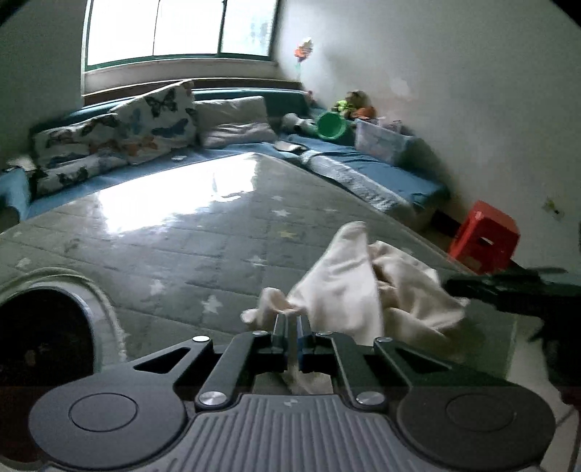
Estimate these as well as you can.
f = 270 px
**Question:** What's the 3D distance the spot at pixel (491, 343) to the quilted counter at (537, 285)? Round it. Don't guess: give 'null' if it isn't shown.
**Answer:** null

